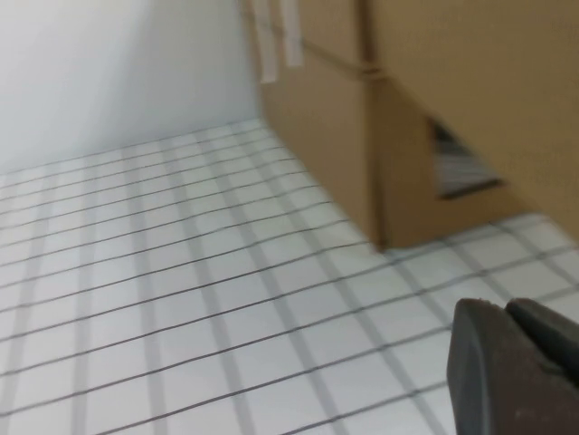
is point x=455, y=243 further away than 33 cm from cam
Yes or no?

yes

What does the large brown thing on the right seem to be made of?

It looks like cardboard, or possibly a plain brown board.

Tell me the distance from the viewpoint to point x=372, y=346.

roughly 32.5 cm

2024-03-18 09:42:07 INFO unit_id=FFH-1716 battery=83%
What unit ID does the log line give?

FFH-1716

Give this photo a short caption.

White tiled surface beside brown panels

Point x=379, y=238 and the pale wall at x=109, y=63: which is further from the camera?

the pale wall at x=109, y=63

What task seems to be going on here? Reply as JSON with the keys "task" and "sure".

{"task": "unclear; nothing is seen being held or moved", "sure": false}

Depth order question: does point x=256, y=385 come after point x=71, y=193 going away from the camera? Yes or no?

no

